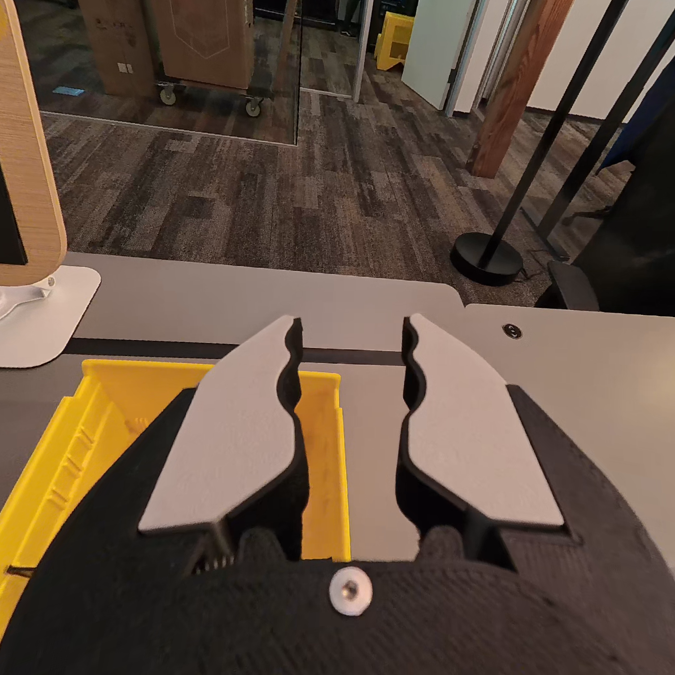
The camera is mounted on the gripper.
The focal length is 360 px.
Along the viewing direction, how far away is the yellow bin at column 65, row 468, in centimeters? Digits only. 27.7
which one closer to camera, the surface at column 104, row 176 or the sign holder at column 19, row 142? sign holder at column 19, row 142
What's the distance from my viewpoint to the surface at column 7, row 123, in centimeters? Digits only. 26.9
